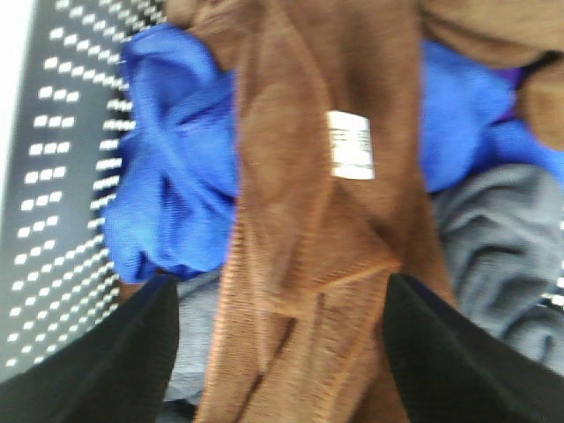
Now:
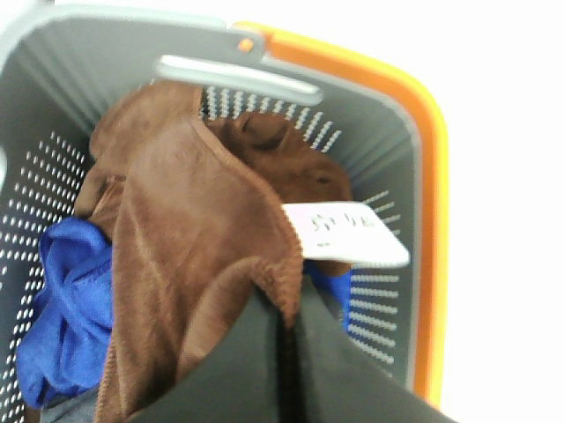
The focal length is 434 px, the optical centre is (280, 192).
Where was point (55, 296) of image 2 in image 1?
[152, 144]
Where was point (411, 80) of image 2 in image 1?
out of view
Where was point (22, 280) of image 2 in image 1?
[102, 115]
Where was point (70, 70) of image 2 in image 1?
out of view
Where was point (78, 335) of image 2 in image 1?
[188, 201]
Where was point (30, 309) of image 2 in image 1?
[117, 158]
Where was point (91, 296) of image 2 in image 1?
[205, 149]
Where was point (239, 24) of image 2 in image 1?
out of view
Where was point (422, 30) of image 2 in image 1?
out of view
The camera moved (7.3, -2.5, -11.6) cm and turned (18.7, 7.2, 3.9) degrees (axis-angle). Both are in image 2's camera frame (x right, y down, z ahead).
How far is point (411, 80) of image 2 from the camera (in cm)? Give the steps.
In image 1: out of view, so can't triangulate
Depth: about 25.5 cm
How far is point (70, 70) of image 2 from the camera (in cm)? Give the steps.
In image 1: out of view, so can't triangulate
Depth: about 27.6 cm
